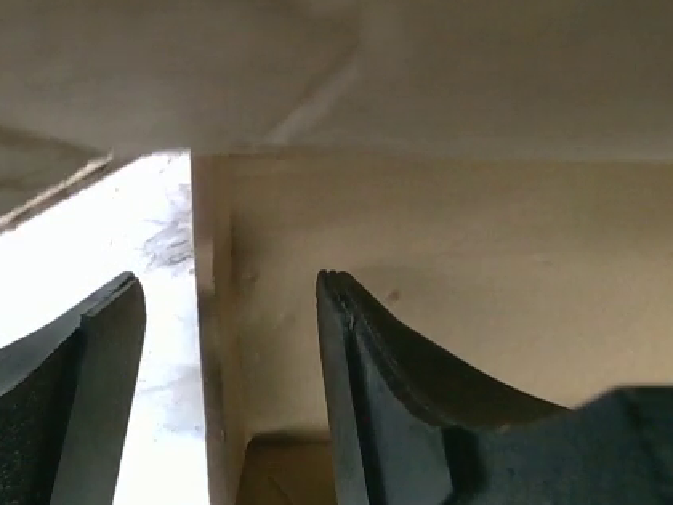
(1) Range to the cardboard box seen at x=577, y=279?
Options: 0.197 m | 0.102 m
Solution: 0.197 m
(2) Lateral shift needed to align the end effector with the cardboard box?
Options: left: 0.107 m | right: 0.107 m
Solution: right: 0.107 m
